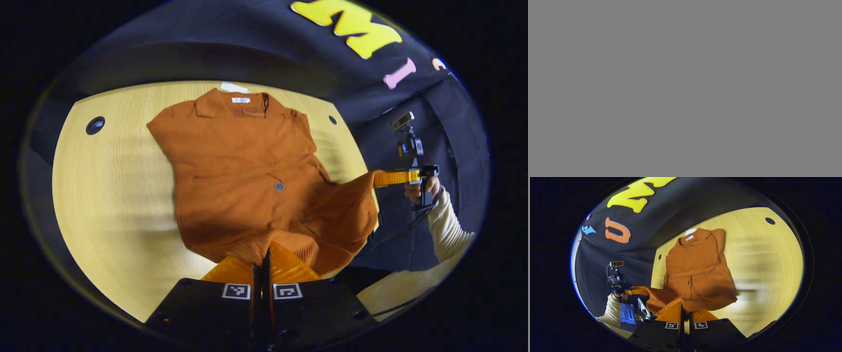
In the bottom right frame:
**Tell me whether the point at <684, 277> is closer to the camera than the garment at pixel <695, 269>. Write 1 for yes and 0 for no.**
0

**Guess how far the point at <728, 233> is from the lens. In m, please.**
0.281

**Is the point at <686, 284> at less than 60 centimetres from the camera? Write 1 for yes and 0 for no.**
1

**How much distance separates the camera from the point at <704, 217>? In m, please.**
0.362

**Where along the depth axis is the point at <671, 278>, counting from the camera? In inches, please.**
18.0

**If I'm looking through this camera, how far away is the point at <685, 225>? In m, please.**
0.443

